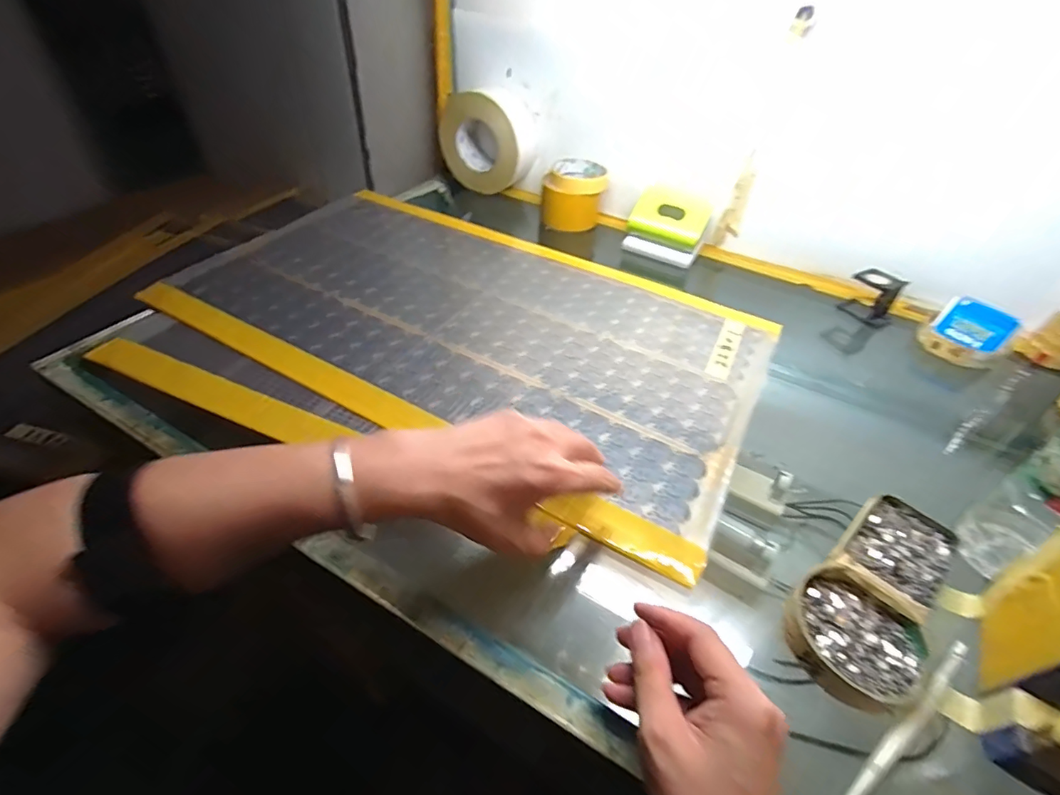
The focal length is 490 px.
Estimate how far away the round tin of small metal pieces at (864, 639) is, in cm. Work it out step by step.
Opposite edges: (788, 598), (917, 693)
Real span ≈ 10.1 cm
Span in the image = √((917 − 788)² + (693 − 598)²) = 160 px
Depth = focal length × real span ÷ span in the image = 490 × 10.1 ÷ 160 = 30.9 cm
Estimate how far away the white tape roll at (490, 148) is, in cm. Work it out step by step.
Opposite edges: (490, 87), (490, 195)
Real span ≈ 16.5 cm
Span in the image = 195 − 87 = 108 px
Depth = focal length × real span ÷ span in the image = 490 × 16.5 ÷ 108 = 74.9 cm
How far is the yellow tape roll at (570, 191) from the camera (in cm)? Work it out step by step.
Opposite edges: (574, 158), (574, 232)
Real span ≈ 11.2 cm
Span in the image = 232 − 158 = 74 px
Depth = focal length × real span ÷ span in the image = 490 × 11.2 ÷ 74 = 74.2 cm
